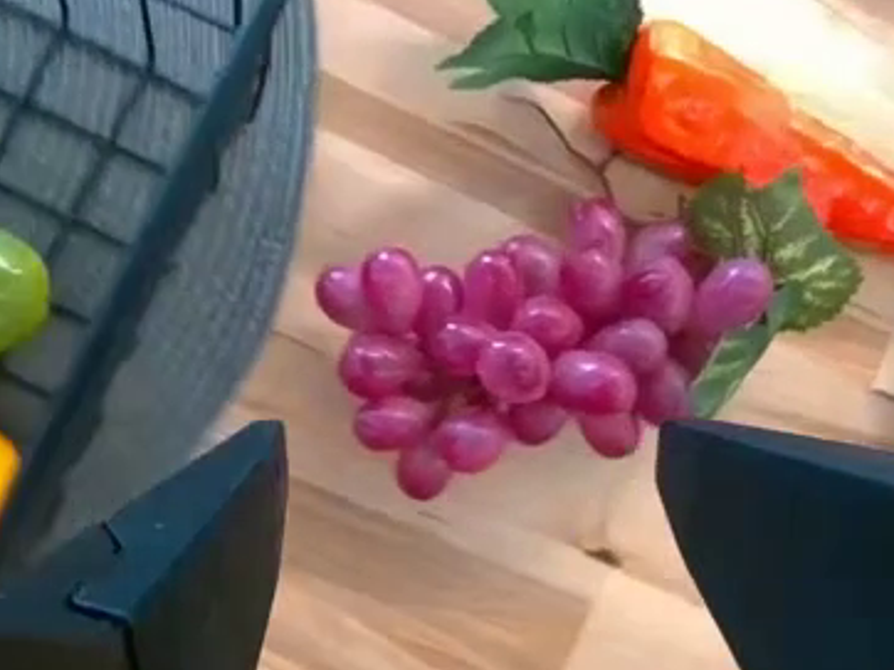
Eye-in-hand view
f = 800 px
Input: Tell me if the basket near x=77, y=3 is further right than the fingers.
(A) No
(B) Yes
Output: (A) No
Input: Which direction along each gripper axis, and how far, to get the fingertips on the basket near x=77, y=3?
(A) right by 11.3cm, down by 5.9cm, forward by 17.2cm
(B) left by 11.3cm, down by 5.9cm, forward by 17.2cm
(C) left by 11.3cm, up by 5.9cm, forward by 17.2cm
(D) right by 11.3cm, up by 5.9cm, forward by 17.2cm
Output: (C) left by 11.3cm, up by 5.9cm, forward by 17.2cm
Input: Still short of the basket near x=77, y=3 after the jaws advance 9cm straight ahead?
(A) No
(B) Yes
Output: (B) Yes
